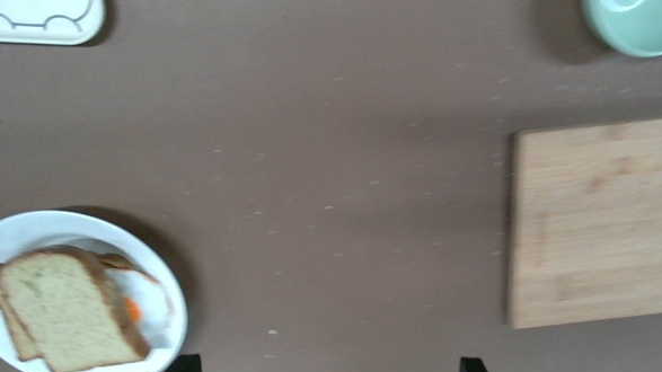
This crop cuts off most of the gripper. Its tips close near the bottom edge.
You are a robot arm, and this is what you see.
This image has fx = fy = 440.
Before grasping the wooden cutting board at <617, 215>, what lateral and vertical alignment move is needed? I need it in mm.
=> You'd go 289 millimeters to the right and 17 millimeters up.
Report the white plate at <28, 230>'s offset above or below the gripper's aim line in the gripper's frame. I need it in mm.
=> Looks like 7 millimeters up.
Please find the distance between the bread at <61, 297> and the gripper's fingertips. I need it in mm.
=> Looks like 394 millimeters.
Compute the distance along the gripper's forward axis from the finger tips to the wooden cutting board at <617, 215>. I need it in mm.
=> I'd say 308 millimeters.
Need the left-right offset of the white plate at <28, 230> wrt the fingertips. I need it in mm.
=> Looks like 324 millimeters to the left.
The white plate at <28, 230>: still ahead of the fingertips after they advance 120 millimeters in the direction they face? Write 1 for yes and 0 for no.
=> 1
